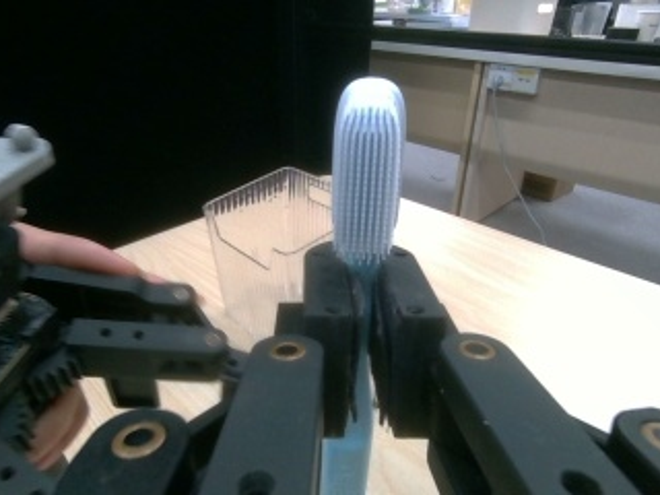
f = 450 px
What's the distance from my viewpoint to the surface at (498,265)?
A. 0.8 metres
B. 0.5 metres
B
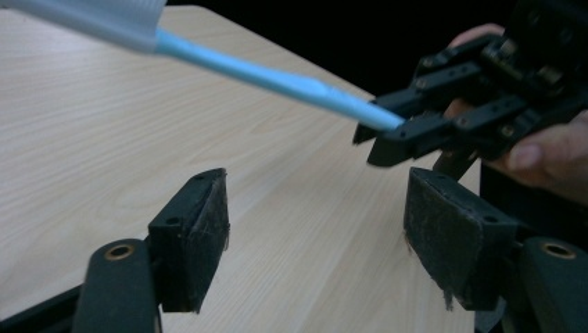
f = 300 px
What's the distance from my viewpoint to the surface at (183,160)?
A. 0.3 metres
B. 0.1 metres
A
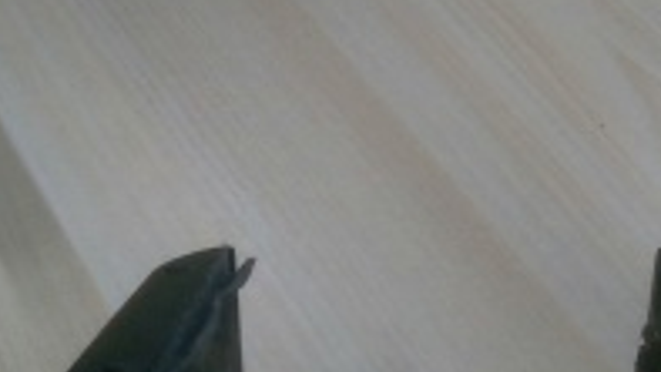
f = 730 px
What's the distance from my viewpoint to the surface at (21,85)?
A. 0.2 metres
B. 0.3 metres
A
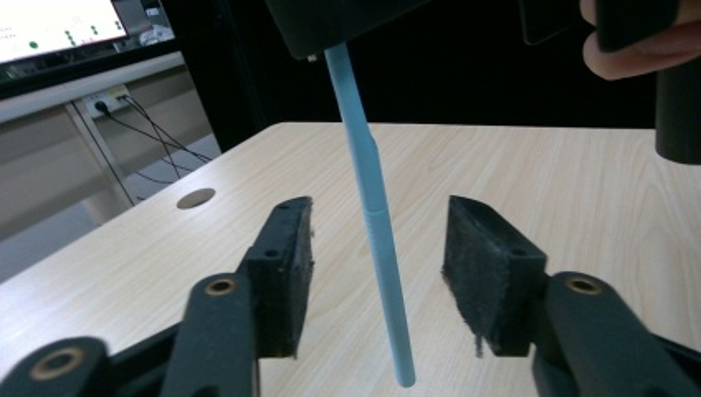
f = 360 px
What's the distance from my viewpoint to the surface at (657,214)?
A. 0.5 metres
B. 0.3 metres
B
